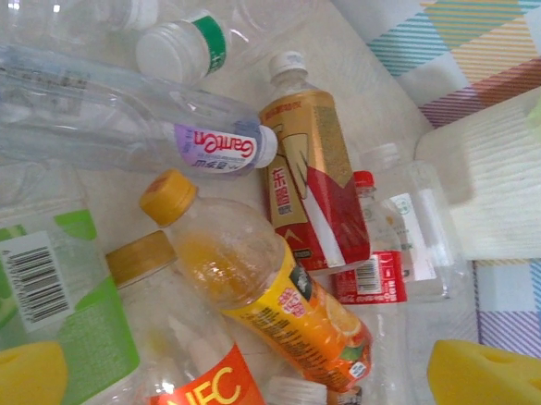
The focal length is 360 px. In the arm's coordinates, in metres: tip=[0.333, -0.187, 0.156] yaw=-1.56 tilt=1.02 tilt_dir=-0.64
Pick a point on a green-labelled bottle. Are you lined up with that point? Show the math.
Green-labelled bottle: at (36, 278)
Where the gripper would land if it went straight down: (109, 350)
Error right in the picture ≈ -0.031 m
Error up in the picture ≈ 0.026 m
Picture right, in the arm's axes = (cos(yaw), sin(yaw)) = (cos(-1.56), sin(-1.56)) = (0.011, -1.000)
Picture up, in the arm's axes = (-sin(yaw), cos(yaw)) = (1.000, 0.011)
Move = error right · picture right + error up · picture up = -0.031 · (0.011, -1.000) + 0.026 · (1.000, 0.011) = (0.026, 0.031) m
New position = tip + move = (0.333, -0.187) + (0.026, 0.031) = (0.359, -0.156) m
Distance to move = √(0.026² + 0.031²) = 0.040 m
Lined up (within 0.02 m)? 0.040 ≥ 0.02, so no
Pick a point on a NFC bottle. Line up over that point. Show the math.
NFC bottle: at (202, 397)
Where the gripper would land if it went straight down: (109, 350)
Error right in the picture ≈ 0.050 m
Error up in the picture ≈ -0.024 m
Picture right, in the arm's axes = (cos(yaw), sin(yaw)) = (cos(-1.56), sin(-1.56)) = (0.011, -1.000)
Picture up, in the arm's axes = (-sin(yaw), cos(yaw)) = (1.000, 0.011)
Move = error right · picture right + error up · picture up = 0.050 · (0.011, -1.000) + (-0.024) · (1.000, 0.011) = (-0.023, -0.050) m
New position = tip + move = (0.333, -0.187) + (-0.023, -0.050) = (0.310, -0.237) m
Distance to move = √((-0.023)² + (-0.050)²) = 0.055 m
Lined up before moving (within 0.02 m)? 0.055 ≥ 0.02, so no
